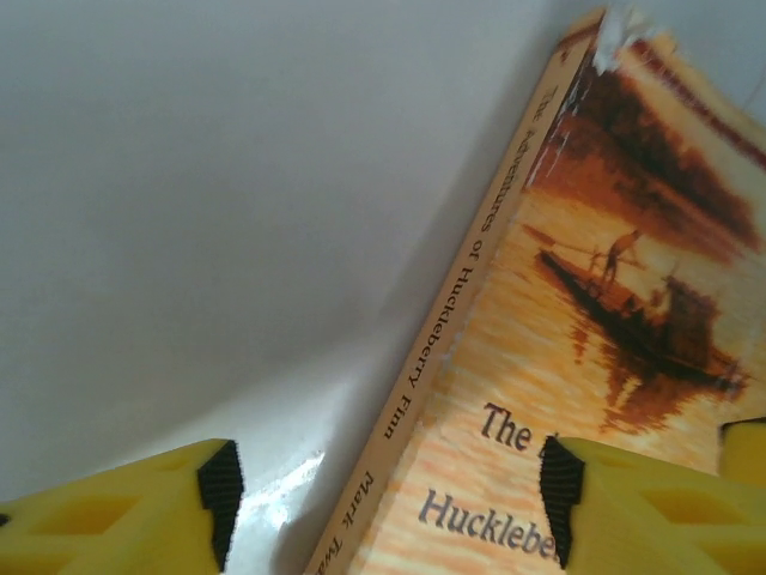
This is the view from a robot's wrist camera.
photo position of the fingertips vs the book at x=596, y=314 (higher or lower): Lower.
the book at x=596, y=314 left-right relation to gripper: Right.
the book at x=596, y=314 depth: 4.8 in.
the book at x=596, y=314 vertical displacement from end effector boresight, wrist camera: 0.5 in up.
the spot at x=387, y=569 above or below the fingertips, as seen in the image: Below.
